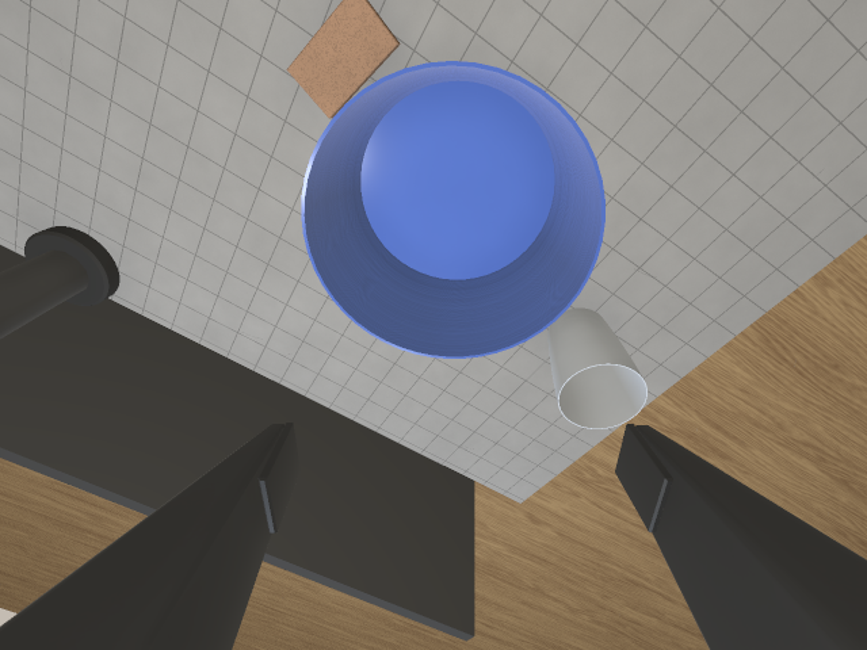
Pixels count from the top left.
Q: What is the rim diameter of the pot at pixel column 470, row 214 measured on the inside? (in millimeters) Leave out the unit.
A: 200
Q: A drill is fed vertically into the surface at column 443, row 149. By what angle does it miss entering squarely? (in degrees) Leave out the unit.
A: 0
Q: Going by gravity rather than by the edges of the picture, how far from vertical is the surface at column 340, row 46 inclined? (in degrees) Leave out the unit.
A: 90
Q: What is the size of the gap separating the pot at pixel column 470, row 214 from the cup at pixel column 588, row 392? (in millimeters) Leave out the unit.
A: 68
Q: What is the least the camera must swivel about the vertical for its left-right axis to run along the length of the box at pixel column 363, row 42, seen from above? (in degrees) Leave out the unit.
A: 41
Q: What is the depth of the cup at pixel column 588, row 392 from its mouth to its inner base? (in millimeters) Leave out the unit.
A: 105
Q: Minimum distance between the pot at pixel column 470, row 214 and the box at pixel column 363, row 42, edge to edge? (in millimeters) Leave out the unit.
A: 26
